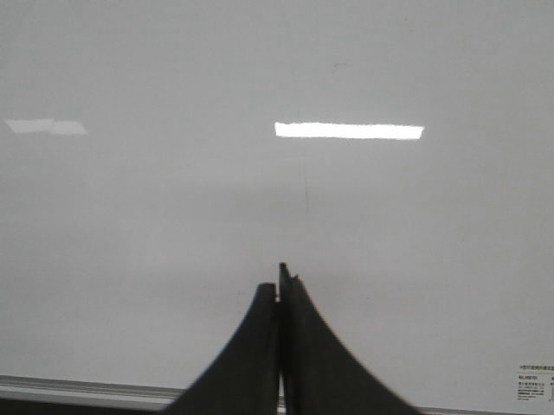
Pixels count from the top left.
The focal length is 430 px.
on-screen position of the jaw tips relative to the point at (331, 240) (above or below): below
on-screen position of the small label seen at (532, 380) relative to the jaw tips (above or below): below
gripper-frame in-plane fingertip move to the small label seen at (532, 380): right by 0.18 m, down by 0.16 m
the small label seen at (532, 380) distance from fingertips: 0.28 m
